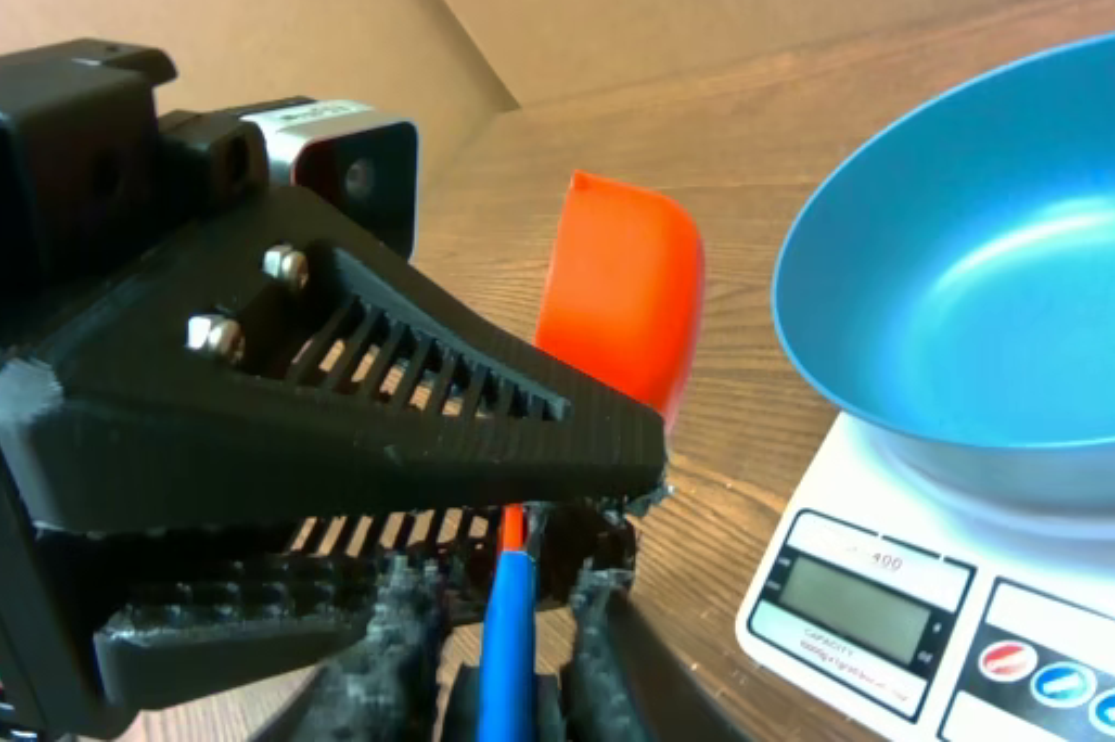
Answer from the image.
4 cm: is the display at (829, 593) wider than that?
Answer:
No
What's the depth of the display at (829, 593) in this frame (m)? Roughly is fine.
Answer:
0.27 m
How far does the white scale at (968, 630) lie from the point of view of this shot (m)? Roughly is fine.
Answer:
0.23 m
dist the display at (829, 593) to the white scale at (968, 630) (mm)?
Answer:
47 mm
